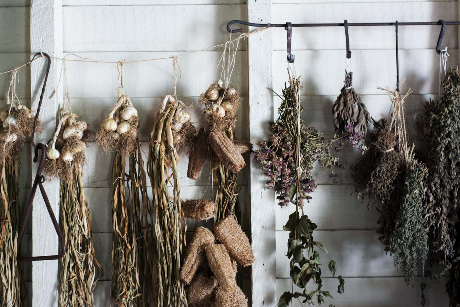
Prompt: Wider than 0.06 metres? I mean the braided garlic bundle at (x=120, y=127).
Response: Yep.

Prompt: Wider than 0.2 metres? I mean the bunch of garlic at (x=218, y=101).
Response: Nope.

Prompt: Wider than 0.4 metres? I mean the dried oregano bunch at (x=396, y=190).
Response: Nope.

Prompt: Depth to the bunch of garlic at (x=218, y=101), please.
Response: Roughly 1.222 metres.

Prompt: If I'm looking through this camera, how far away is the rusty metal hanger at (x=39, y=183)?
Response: It's 1.236 metres away.

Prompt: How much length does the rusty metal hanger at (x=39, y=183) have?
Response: It's 0.584 metres long.

